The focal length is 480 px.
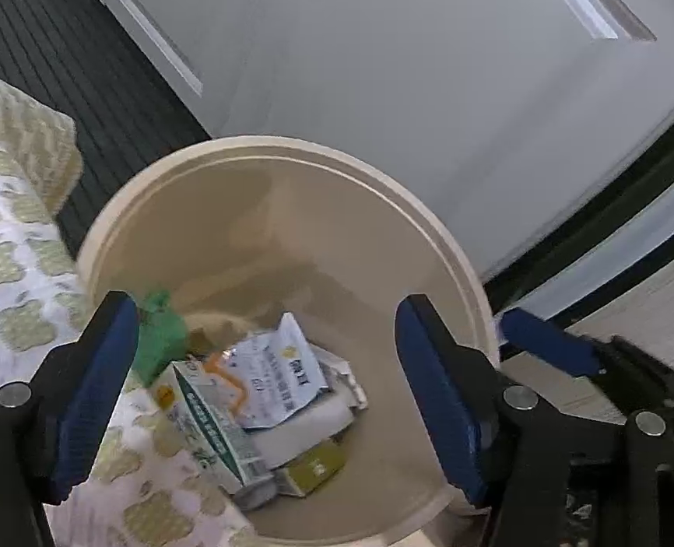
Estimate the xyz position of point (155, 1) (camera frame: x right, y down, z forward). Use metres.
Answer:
(-0.316, -0.478, 0.707)

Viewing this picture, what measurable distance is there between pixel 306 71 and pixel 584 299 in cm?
43.3

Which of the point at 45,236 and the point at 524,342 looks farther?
the point at 524,342

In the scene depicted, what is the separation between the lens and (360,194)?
35.1 cm

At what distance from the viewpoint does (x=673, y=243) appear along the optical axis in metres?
0.28

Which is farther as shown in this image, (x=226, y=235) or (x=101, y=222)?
(x=226, y=235)

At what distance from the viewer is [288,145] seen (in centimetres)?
32.0

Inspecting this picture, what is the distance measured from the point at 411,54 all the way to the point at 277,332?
0.31 metres

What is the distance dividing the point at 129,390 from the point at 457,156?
433 mm

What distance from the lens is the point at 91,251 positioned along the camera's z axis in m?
0.23

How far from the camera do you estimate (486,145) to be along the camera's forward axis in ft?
1.53

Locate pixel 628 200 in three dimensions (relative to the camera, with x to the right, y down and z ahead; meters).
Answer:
(0.282, -0.056, 0.396)

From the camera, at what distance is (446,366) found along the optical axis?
0.09m

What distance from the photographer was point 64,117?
31.2cm

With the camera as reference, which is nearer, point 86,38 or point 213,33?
point 213,33

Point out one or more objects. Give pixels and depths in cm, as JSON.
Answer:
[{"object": "small olive box", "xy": [312, 468], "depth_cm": 37.7}, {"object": "white printed pouch", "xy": [280, 370], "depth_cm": 40.8}, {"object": "dark ribbed mat", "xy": [0, 21], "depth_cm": 74.8}, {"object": "green-and-white milk carton", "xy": [213, 429], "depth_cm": 35.0}, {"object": "green plastic bag", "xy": [160, 324], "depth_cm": 39.3}, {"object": "round beige trash bin", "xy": [148, 215], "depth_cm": 27.6}]

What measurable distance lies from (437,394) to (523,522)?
0.04 metres

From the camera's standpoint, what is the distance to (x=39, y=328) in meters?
0.14
